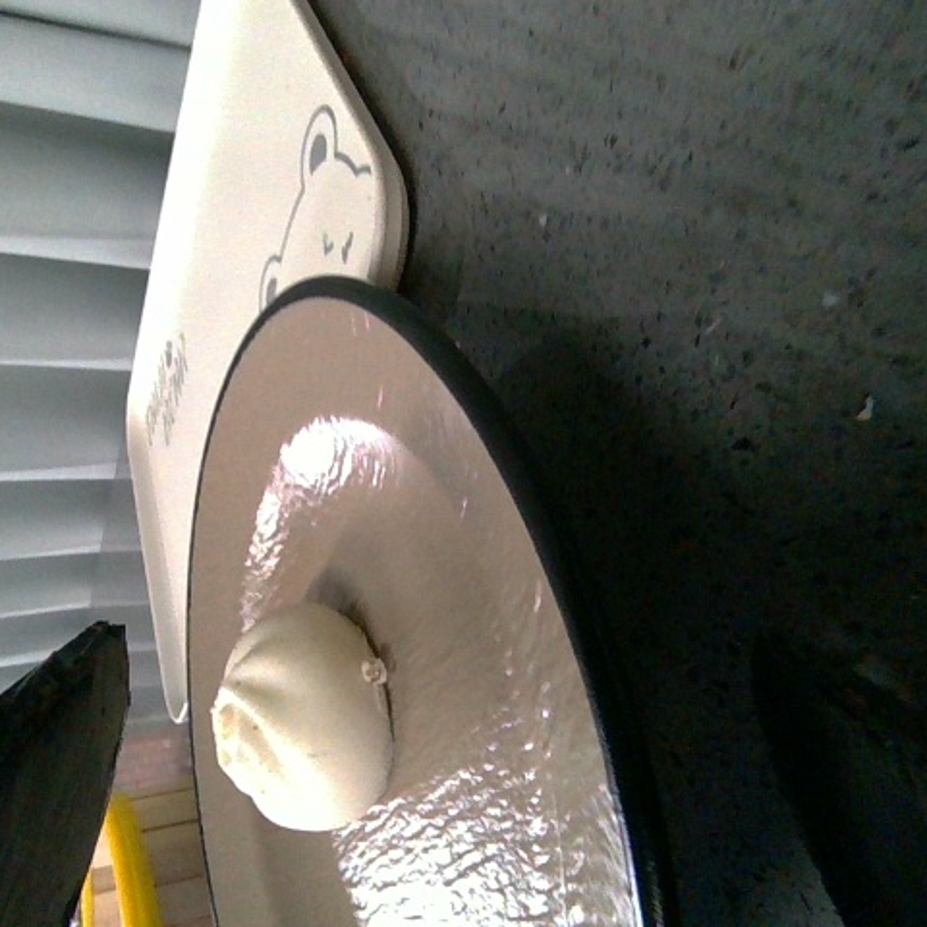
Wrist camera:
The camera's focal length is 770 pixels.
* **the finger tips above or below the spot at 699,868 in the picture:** Above.
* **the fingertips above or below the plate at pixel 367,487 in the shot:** Below.
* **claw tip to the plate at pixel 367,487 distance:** 9cm.
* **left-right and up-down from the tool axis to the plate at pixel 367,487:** 1cm left, then 3cm down.
